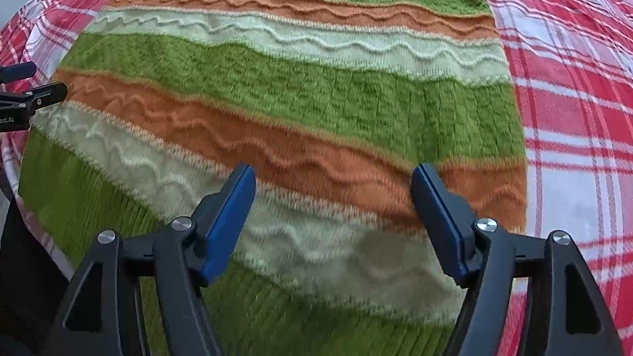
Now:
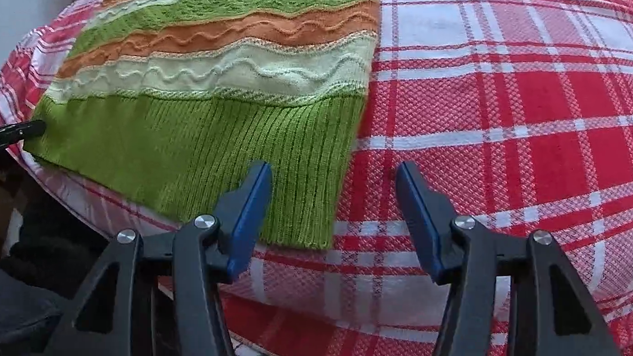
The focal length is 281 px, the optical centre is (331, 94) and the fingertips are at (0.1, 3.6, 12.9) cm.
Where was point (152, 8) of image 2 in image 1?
[177, 43]
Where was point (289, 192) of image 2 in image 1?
out of view
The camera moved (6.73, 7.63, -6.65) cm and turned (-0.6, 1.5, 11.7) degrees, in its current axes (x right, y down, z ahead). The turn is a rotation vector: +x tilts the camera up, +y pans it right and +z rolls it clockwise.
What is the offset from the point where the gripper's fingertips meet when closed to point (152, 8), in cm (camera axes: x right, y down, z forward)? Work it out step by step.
Match in image 1: (177, 43)
Lens distortion: too large to triangulate
Depth by eye ≈ 24.3 cm
Right of the camera ≈ -19.0 cm
Down from the camera ≈ -9.2 cm
From the fingertips = (right, down, depth) - fingertips = (-19.0, -9.2, 24.3) - (0.1, 3.6, 12.9) = (-19.1, -12.8, 11.4) cm
Between the fingers? no
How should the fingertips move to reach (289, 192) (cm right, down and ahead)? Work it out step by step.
Match in image 1: out of view, so can't triangulate
Depth by eye ≈ 11.6 cm
Right of the camera ≈ -1.8 cm
Down from the camera ≈ 4.2 cm
From the fingertips = (right, down, depth) - fingertips = (-1.8, 4.2, 11.6) - (0.1, 3.6, 12.9) = (-1.9, 0.6, -1.3) cm
Between the fingers? yes
